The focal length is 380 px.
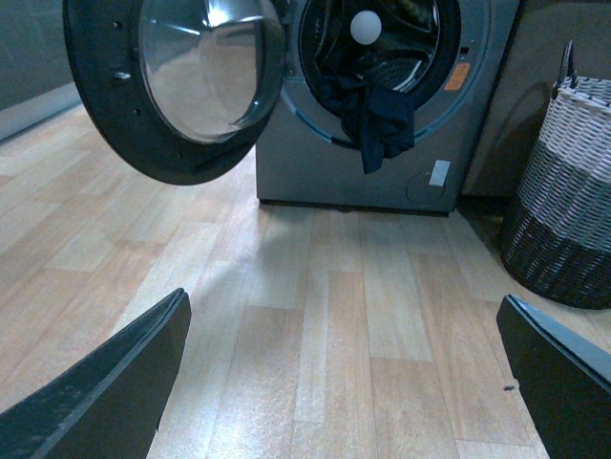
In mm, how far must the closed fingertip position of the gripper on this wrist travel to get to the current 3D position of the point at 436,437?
631

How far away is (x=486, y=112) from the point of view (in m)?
1.031

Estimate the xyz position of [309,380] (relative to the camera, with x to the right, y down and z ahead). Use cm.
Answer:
(0.9, 26.5, 69.6)

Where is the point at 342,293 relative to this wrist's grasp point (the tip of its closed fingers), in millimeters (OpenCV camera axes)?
(77, 118, 793)

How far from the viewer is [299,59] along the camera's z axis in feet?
3.105

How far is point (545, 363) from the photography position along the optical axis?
84mm

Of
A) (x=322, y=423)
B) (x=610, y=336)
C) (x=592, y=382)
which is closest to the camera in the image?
(x=592, y=382)

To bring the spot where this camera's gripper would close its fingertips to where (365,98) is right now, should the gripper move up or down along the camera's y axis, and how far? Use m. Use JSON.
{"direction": "up", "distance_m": 0.363}

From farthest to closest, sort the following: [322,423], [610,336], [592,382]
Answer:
[610,336]
[322,423]
[592,382]

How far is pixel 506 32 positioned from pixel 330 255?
2.237ft

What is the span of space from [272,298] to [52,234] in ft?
2.064

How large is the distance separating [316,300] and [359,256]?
0.677ft

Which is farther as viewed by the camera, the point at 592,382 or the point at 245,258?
the point at 245,258

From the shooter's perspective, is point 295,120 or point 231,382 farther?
point 295,120

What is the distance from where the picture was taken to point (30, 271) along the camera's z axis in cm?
88.5

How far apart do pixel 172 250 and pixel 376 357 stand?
0.573 metres

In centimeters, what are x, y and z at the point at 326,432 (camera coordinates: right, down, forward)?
(3.4, 31.9, 61.2)

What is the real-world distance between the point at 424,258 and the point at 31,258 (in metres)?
0.995

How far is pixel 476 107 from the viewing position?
1.008m

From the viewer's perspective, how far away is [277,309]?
839 mm

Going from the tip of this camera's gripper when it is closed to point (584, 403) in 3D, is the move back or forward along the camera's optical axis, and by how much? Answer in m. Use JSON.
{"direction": "back", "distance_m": 0.027}

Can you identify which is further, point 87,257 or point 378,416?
point 87,257

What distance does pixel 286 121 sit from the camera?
3.419 ft

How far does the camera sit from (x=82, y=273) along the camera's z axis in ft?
2.923

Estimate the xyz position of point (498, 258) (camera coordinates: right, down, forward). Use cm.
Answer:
(53.8, 6.6, 105.3)

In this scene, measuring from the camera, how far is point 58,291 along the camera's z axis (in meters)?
0.841

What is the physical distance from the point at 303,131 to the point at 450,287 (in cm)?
56.6
